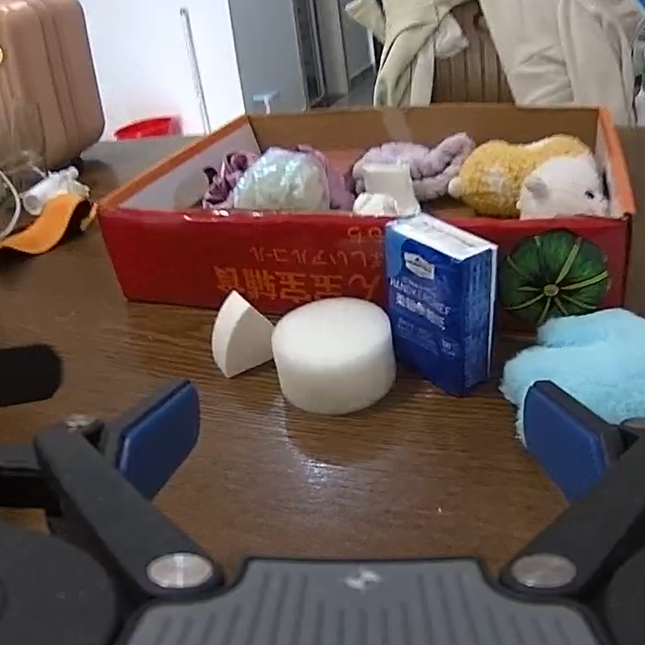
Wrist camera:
Question: left or right: which way should the box at x=439, y=268 move to be centred horizontally in the shot?
Answer: left

Question: For the blue plush, the stationary target, which direction must the box at x=439, y=268 be moved horizontally in the image?
Answer: right

Question: With the box at x=439, y=268 as the fixed target, is the blue plush moved down or up in the image?
Answer: up

